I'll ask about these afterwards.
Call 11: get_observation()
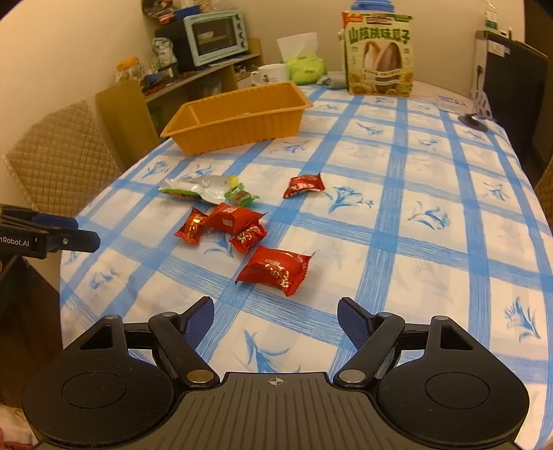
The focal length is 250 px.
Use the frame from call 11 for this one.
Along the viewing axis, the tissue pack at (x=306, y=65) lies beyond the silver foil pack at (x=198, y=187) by 347 millimetres.
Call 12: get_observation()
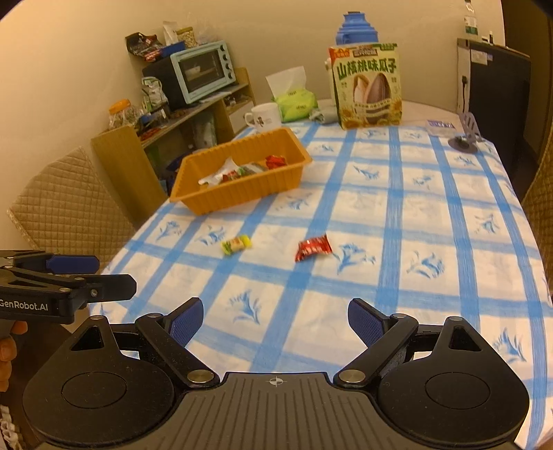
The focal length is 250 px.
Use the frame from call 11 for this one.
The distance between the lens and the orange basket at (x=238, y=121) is 409 millimetres.
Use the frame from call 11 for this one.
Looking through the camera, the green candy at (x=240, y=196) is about 324 millimetres away.
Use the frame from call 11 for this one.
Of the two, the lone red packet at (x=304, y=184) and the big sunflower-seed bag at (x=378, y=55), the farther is the big sunflower-seed bag.
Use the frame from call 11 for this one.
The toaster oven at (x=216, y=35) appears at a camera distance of 1050 millimetres.
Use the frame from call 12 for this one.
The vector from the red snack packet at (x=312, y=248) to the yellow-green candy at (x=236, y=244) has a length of 124 millimetres.
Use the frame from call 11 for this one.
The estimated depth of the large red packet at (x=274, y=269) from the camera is 223 millimetres.
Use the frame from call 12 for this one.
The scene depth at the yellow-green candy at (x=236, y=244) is 410 millimetres.
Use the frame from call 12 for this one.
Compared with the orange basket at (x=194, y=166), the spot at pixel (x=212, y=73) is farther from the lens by 632 millimetres.
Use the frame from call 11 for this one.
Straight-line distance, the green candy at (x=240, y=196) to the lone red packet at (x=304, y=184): 84 millimetres.
